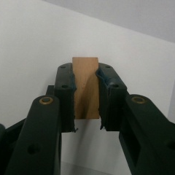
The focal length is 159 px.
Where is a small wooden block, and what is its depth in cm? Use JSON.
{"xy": [86, 88], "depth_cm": 10.0}
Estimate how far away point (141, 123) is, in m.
0.063
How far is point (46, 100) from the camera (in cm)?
7.9
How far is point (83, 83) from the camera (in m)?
0.100
